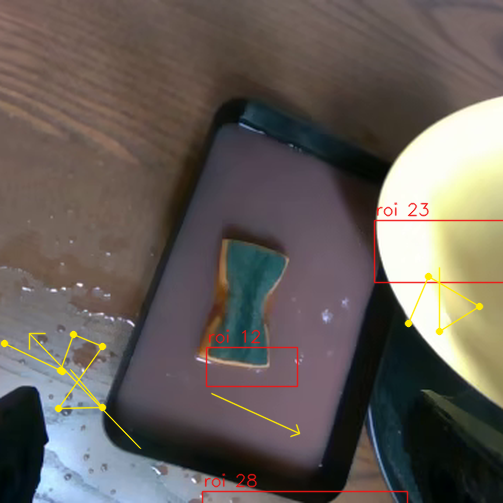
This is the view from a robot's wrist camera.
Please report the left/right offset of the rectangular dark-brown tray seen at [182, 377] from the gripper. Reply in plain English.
From here, 0.034 m to the left.
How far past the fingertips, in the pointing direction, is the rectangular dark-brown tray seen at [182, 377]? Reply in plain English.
0.203 m more.
